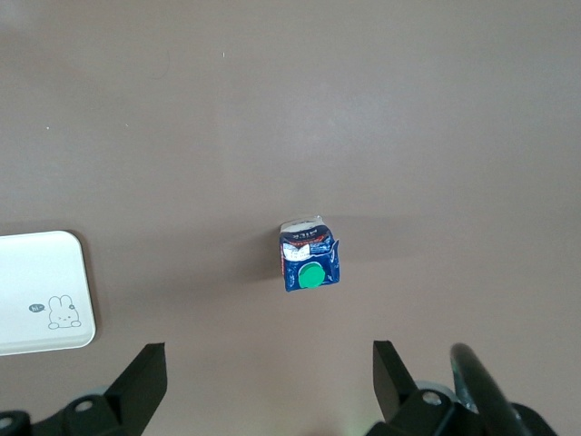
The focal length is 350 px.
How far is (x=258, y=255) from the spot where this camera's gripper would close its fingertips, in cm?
47.9

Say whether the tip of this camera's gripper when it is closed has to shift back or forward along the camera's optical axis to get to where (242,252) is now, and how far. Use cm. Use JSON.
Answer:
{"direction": "forward", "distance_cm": 47.4}

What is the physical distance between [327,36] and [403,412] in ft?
1.993

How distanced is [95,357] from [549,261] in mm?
878

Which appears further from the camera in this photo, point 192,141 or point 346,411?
point 346,411

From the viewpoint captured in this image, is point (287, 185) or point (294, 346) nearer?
point (287, 185)

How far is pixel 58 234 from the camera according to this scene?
0.614m

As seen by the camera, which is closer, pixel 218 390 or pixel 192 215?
pixel 192 215

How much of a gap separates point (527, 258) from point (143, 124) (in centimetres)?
73.9

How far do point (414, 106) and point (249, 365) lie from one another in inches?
22.19

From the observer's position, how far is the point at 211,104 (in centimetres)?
59.8

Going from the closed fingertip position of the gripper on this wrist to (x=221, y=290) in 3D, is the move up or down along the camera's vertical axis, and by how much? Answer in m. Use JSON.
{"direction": "down", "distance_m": 0.071}

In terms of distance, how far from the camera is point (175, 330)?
65.6 cm

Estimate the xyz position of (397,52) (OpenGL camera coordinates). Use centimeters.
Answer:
(17.7, 28.4, -59.3)

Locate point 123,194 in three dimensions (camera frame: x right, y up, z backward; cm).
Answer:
(-29.7, 4.3, -61.6)

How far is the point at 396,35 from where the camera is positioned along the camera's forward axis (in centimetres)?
58.9

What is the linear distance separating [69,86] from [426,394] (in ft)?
2.275

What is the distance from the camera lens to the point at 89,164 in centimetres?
60.7

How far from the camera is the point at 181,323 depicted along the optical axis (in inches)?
25.78

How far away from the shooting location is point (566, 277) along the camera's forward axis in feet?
2.175

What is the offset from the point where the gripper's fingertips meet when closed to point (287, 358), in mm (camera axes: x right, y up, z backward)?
(0, -207, -508)

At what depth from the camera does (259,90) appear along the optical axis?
596 mm

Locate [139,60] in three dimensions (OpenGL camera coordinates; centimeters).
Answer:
(-25.7, 26.6, -58.4)

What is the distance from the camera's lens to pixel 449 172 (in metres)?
0.626
